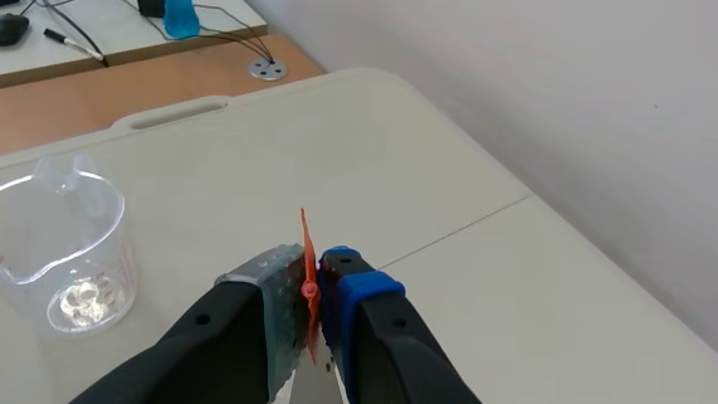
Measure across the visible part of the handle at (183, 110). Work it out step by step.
Physical size ≈ 12.5 cm
Endpoints: (112, 128), (228, 99)
Size in the image = √((228 − 112)² + (128 − 99)²) = 120 px
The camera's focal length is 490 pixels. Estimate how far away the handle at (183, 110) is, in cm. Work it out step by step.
Depth = focal length × physical size / size in the image = 490 × 12.5 / 120 = 51.0 cm
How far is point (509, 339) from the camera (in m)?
0.40
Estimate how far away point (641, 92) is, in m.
0.52
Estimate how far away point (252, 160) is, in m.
0.49
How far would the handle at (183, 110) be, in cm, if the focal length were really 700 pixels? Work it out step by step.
Depth = focal length × physical size / size in the image = 700 × 12.5 / 120 = 72.9 cm
